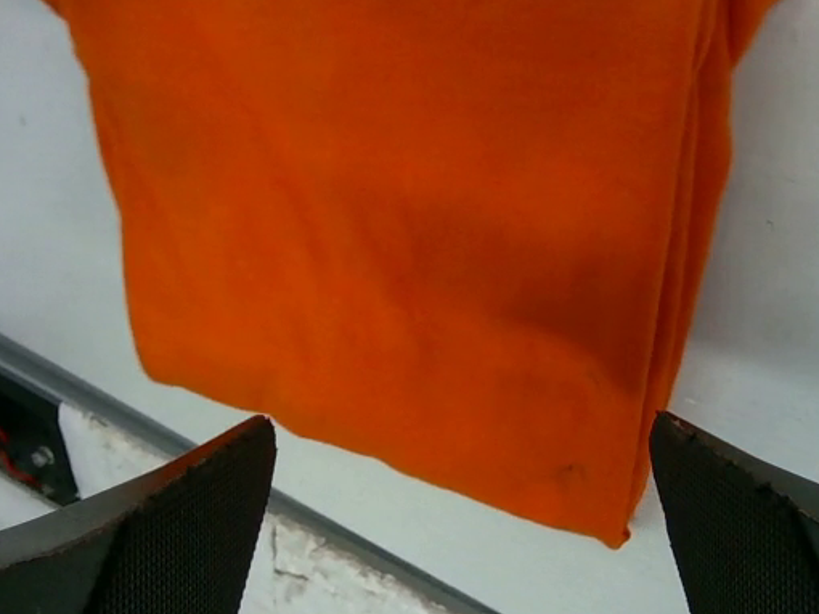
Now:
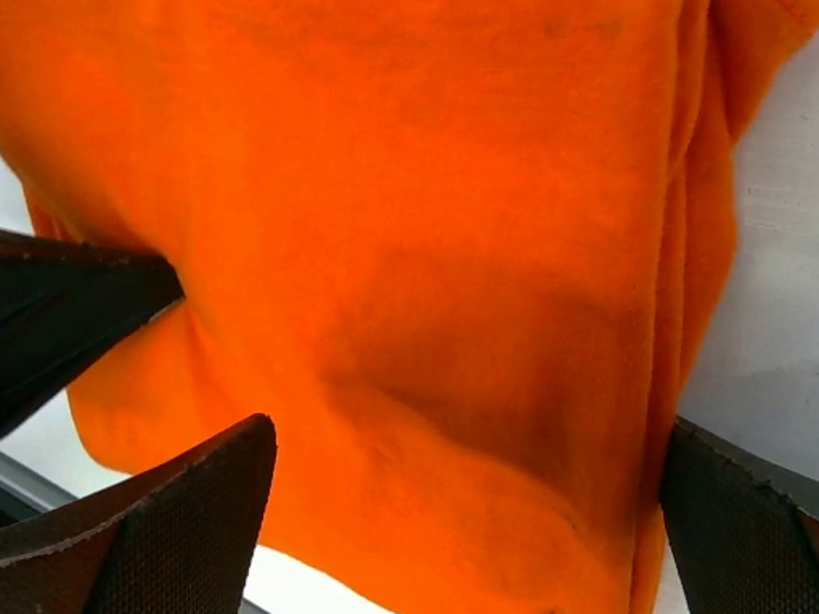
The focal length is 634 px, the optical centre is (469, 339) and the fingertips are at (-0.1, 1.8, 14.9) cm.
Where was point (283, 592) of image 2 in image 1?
[308, 480]
